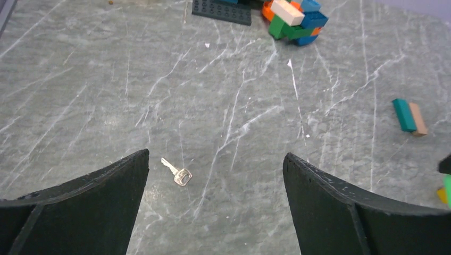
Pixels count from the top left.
Operator check: the small silver key left or right of TCP? Answer: Left
Along the gripper's axis, how far is the small silver key ahead of the jaws (inches)? Answer: 3.2 in
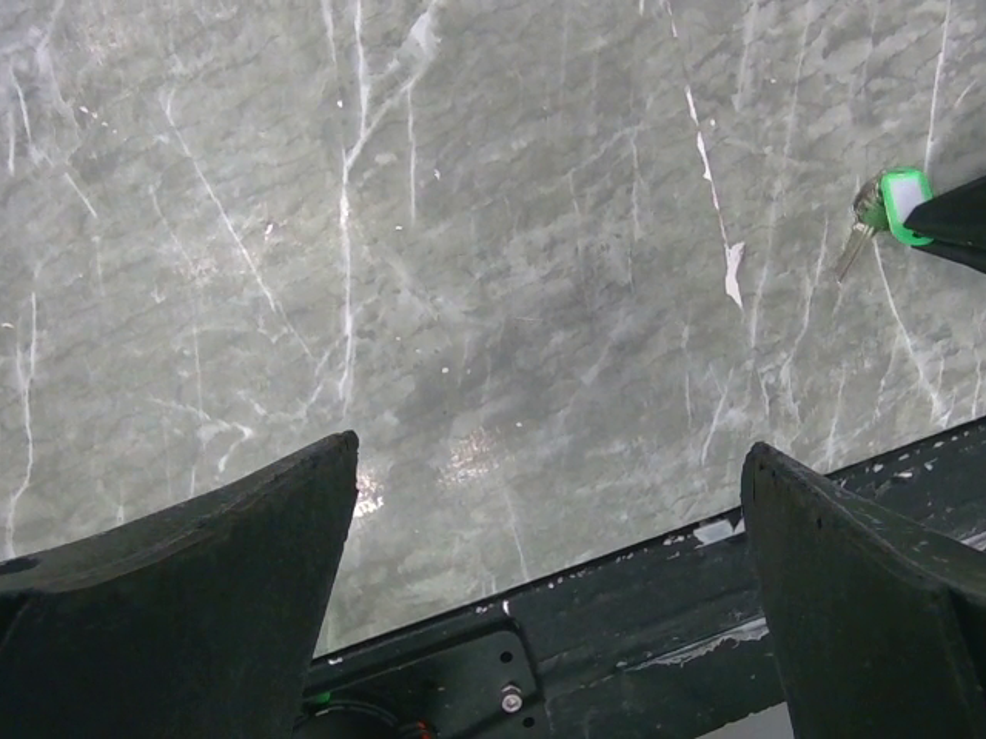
Operator check: the key left or right of TCP? Answer: Right
Along the gripper's axis, how far is the key ahead of the jaws (inches)? Answer: 8.0 in
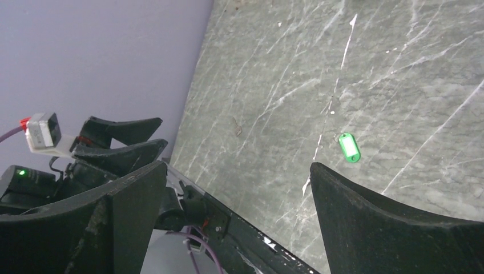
Operator check: the green key tag left or right of TCP? Answer: Right
Along the gripper's axis, how far is the green key tag ahead of the jaws (inches)? Answer: 6.3 in
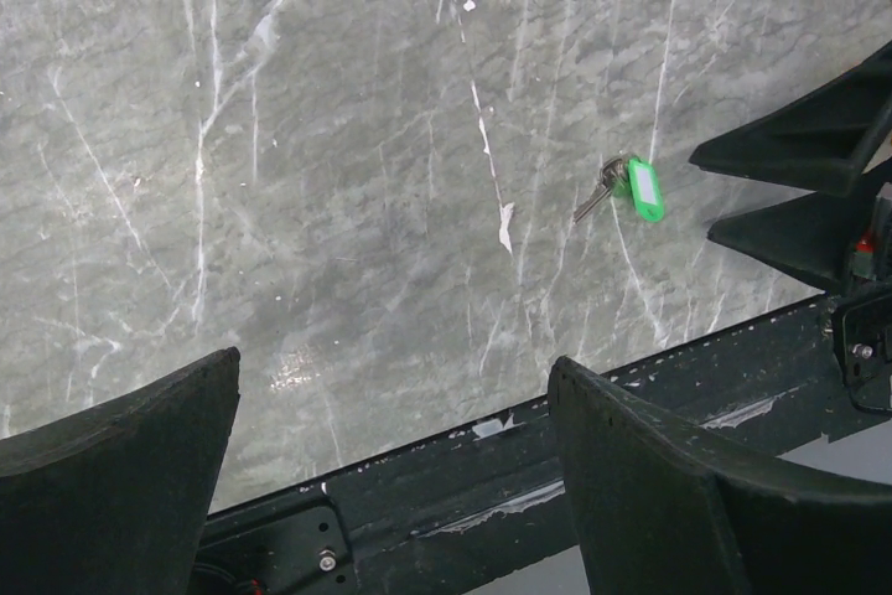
Operator check: the green tag at [643, 172] left or right of TCP? Answer: Right
Along the gripper's axis, how far is the green tag at [643, 172] ahead of the jaws (inches)? Answer: 8.2 in
